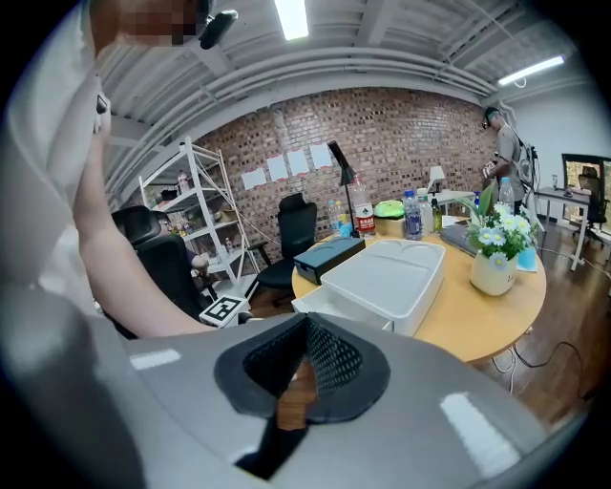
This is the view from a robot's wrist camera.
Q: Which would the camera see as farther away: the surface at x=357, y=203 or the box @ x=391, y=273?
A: The surface at x=357, y=203.
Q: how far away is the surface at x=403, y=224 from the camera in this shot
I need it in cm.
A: 56.7 cm.
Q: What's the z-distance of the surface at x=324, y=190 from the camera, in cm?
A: 175.9 cm.
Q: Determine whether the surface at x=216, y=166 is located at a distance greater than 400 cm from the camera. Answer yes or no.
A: No.
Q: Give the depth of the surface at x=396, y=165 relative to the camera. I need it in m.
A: 1.623 m.
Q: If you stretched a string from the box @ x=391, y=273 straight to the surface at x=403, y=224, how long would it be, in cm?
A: 42.7 cm.
